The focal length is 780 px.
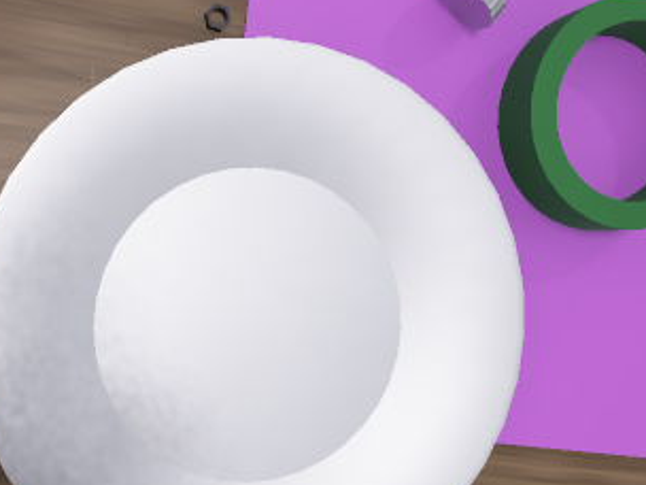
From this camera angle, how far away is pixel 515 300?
0.36m

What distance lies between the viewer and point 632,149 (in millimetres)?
402

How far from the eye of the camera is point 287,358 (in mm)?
340

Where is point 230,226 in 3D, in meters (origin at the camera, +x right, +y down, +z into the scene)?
(-0.039, -0.007, 0.332)

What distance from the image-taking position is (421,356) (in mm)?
358

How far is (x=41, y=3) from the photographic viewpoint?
0.31 metres

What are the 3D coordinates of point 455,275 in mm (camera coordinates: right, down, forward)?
(55, 15, 359)

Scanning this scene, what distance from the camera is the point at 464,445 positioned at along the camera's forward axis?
14.02 inches

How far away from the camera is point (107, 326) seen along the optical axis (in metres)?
0.31

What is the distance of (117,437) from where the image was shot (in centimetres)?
31.2
